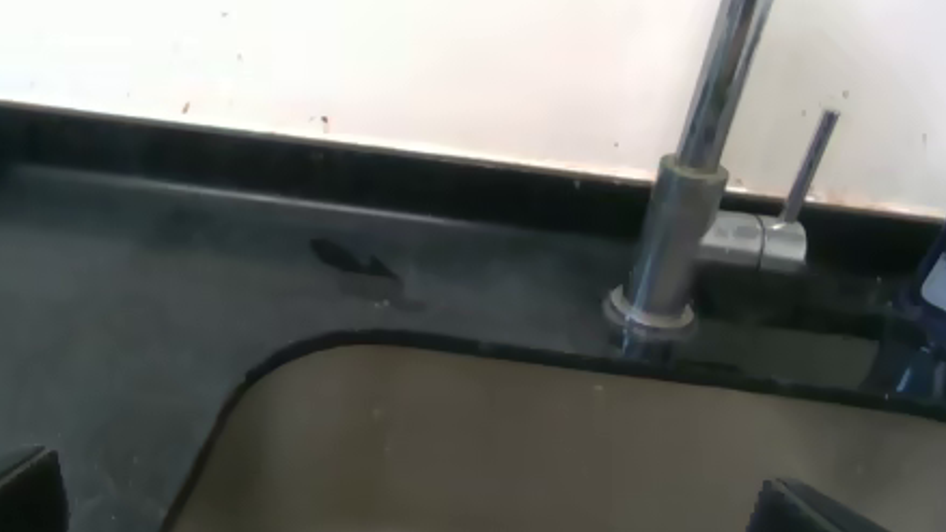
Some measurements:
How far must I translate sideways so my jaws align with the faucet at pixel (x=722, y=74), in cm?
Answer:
right: 15.0 centimetres
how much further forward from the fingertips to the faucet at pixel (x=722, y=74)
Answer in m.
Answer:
0.279 metres
